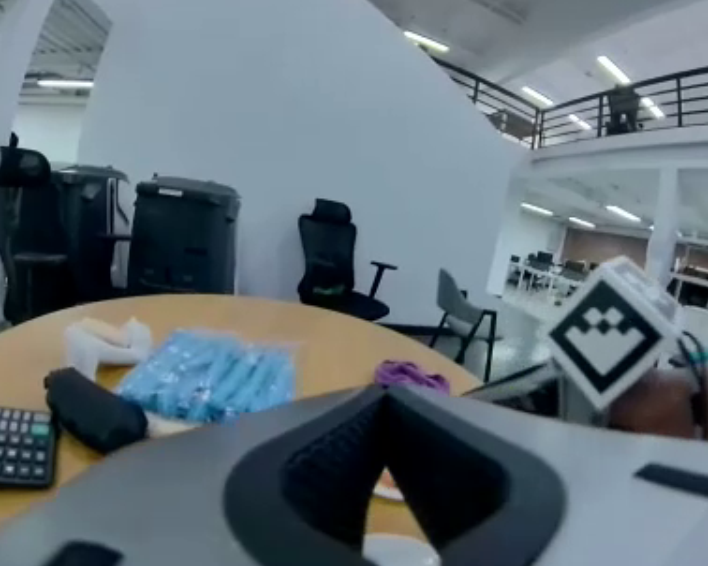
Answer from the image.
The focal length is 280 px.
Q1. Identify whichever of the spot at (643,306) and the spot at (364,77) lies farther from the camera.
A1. The spot at (364,77)

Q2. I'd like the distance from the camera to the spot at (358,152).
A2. Approximately 2.1 meters

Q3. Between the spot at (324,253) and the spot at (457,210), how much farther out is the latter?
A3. Approximately 0.5 meters

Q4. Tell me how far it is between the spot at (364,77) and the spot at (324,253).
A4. Approximately 1.5 meters

